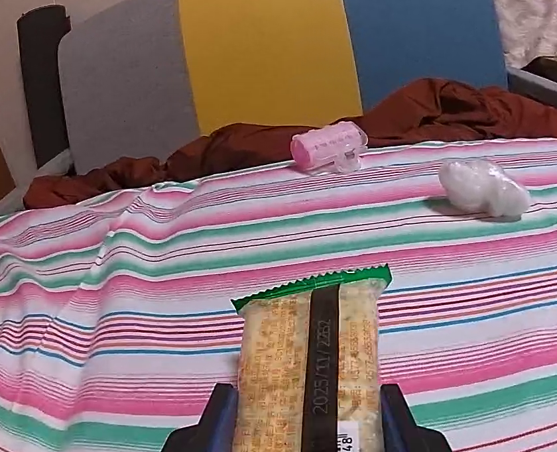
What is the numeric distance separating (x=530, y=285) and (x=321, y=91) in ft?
2.532

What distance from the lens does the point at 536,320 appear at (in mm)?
173

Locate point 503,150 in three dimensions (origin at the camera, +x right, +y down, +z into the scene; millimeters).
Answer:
(228, -84, 369)

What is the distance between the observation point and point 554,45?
2.960ft

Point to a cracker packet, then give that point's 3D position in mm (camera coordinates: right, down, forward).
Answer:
(310, 419), at (8, 53, 102)

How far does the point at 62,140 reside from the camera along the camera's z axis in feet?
3.538

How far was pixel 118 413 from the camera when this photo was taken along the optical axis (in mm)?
170

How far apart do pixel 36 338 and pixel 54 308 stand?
31mm

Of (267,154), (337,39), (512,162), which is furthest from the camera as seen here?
(337,39)

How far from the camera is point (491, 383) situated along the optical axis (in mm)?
147

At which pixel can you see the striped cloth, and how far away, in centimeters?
(546, 352), 15.3 centimeters

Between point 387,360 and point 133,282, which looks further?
point 133,282

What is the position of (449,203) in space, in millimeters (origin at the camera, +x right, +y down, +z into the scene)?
(129, -20, 292)

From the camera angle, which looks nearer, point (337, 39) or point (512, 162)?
point (512, 162)

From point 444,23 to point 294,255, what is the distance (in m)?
0.842

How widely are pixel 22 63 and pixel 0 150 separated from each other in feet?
1.374

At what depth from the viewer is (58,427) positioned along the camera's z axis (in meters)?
0.175

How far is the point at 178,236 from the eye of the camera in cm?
32.1

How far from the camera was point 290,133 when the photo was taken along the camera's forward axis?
45.6cm
